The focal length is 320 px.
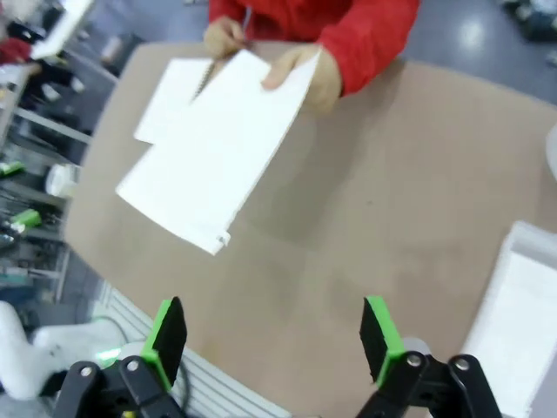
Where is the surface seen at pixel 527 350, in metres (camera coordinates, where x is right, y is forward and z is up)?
(0.334, 0.300, -0.180)

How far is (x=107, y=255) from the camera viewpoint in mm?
647

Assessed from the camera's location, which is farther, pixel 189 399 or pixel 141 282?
pixel 189 399

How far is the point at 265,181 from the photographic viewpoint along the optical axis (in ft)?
1.673

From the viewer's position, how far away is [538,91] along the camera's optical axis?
104.7cm

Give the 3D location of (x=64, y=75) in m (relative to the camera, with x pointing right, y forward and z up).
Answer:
(-2.066, 2.327, 1.358)

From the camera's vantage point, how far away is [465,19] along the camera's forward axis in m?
1.245

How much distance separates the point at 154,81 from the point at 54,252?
2.307m

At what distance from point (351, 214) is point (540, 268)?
0.944ft

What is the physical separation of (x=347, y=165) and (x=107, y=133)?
635 millimetres

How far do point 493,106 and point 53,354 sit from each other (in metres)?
1.008

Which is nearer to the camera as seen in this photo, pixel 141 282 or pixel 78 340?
pixel 141 282

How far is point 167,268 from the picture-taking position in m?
0.564

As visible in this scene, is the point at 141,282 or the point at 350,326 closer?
the point at 350,326

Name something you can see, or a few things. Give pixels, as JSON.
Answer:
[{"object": "paper sheet", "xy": [213, 160]}]

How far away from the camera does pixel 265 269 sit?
1.583 feet

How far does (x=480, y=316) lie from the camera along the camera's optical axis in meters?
0.341

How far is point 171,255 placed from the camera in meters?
0.564
